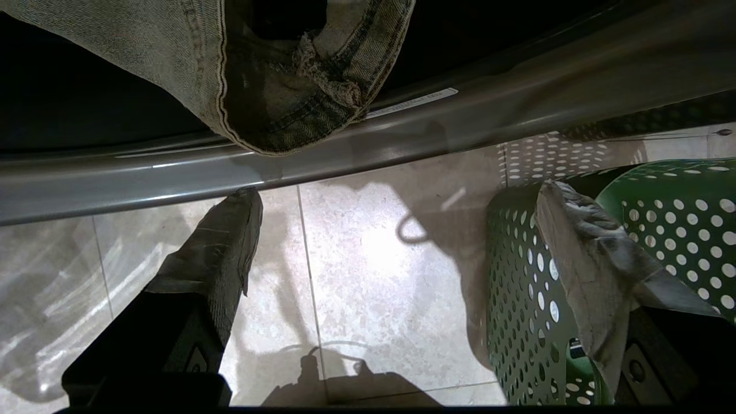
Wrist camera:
<question>How far is point (354, 182) located from point (135, 282)?
A: 649 millimetres
B: 243 millimetres
C: 1061 millimetres
D: 397 millimetres</question>
<answer>D</answer>
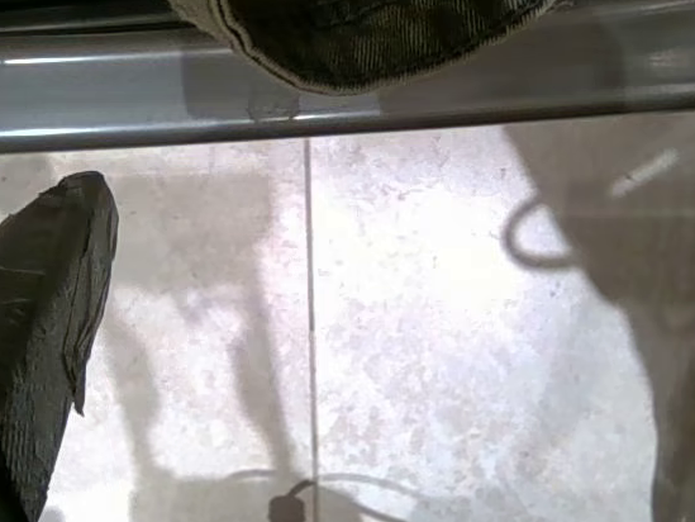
<question>How far is point (593, 41) located from point (470, 488)?
A: 449 millimetres
B: 132 millimetres
C: 243 millimetres</question>
<answer>A</answer>
